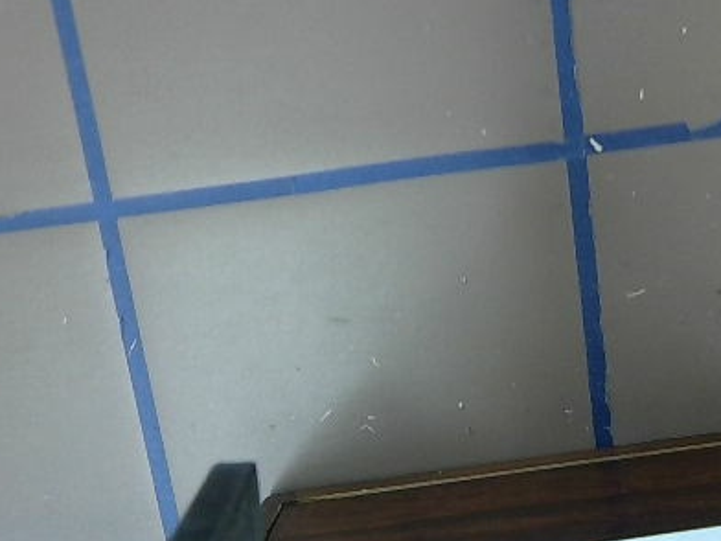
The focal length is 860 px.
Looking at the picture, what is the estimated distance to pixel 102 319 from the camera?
0.470 metres

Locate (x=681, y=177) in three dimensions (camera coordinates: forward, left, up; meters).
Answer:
(0.405, -0.156, 0.045)

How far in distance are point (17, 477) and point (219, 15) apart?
0.276 metres

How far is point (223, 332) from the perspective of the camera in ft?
1.510

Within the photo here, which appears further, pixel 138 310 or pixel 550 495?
pixel 138 310

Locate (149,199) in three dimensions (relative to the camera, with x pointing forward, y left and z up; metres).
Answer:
(0.452, 0.106, 0.036)

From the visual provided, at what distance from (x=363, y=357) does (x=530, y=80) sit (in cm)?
16.5

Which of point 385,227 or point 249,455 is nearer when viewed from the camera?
point 385,227

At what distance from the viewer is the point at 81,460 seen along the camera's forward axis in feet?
1.608

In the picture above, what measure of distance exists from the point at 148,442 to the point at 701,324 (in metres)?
0.300

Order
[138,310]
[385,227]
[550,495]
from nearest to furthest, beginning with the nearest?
[550,495], [385,227], [138,310]

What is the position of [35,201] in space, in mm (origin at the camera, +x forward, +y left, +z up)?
(462, 165, 36)

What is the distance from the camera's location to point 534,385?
440mm

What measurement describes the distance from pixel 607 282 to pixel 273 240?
0.171 metres

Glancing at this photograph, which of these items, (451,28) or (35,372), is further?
(35,372)

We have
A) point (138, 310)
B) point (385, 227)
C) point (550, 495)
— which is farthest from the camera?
point (138, 310)

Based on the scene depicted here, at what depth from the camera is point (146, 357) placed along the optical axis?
0.471 m

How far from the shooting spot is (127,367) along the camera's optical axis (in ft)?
1.554

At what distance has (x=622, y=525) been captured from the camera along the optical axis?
1.213ft

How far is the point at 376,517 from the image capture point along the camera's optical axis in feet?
1.380

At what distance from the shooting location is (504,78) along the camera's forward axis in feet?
1.343

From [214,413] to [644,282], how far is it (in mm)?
236

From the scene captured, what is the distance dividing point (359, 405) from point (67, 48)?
232mm
